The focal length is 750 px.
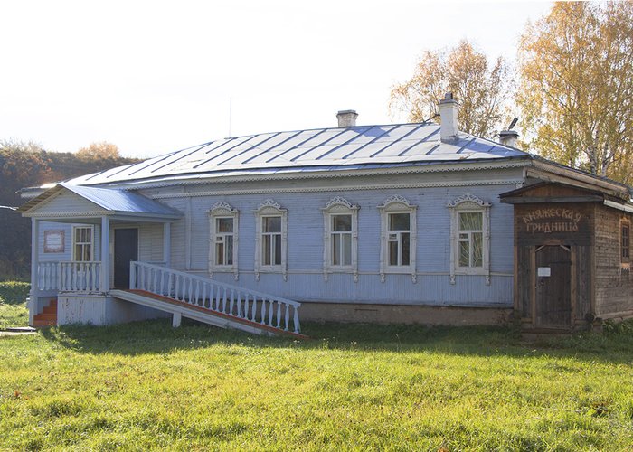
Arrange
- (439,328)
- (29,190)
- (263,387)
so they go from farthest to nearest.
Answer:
(29,190)
(439,328)
(263,387)

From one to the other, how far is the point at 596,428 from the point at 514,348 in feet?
18.5

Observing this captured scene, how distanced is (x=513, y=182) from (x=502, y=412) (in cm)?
862

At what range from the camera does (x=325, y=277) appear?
58.7ft

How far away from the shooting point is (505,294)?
627 inches

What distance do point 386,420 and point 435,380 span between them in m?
1.99

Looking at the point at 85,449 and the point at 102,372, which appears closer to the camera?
the point at 85,449

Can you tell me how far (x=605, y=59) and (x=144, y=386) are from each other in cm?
2379

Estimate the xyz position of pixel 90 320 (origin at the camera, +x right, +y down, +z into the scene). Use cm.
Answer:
(-534, 224, 1769)

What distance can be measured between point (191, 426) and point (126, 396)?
1.70 meters

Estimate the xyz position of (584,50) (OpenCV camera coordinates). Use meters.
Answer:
(10.20, -6.69, 28.45)

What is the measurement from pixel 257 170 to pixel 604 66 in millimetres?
15855

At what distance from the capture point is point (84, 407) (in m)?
8.84

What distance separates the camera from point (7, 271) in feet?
118

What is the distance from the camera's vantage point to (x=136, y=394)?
9383 millimetres

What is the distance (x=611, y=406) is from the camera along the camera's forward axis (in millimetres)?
8320

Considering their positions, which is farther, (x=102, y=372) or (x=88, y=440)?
(x=102, y=372)

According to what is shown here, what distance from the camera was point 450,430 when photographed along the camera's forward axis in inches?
296

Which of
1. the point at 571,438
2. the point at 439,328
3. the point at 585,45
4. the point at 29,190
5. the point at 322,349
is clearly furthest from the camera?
the point at 585,45

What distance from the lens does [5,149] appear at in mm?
42312

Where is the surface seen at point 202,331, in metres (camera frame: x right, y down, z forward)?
(-2.44, 2.25, 15.94)

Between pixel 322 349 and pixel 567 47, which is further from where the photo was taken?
pixel 567 47

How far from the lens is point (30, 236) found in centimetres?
3819
